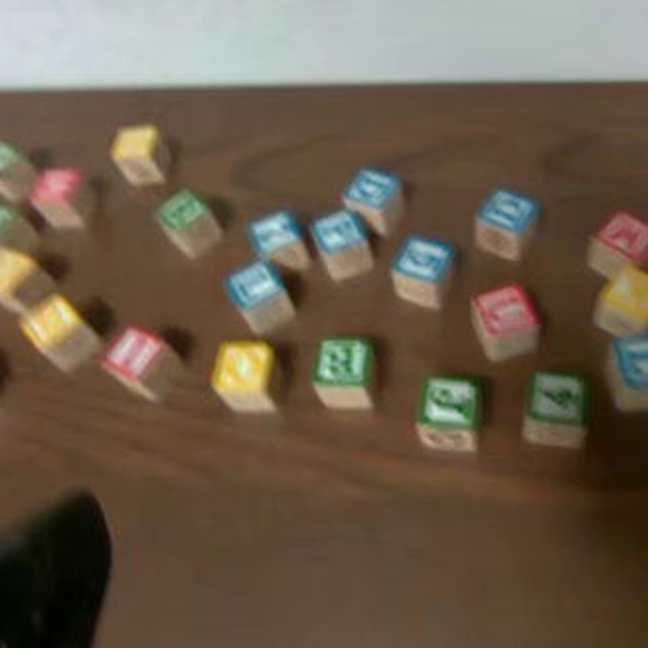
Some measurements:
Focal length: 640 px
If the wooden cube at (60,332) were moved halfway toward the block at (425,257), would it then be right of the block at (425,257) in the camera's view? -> no
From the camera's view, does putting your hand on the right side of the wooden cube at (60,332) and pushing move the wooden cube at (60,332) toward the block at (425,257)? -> no
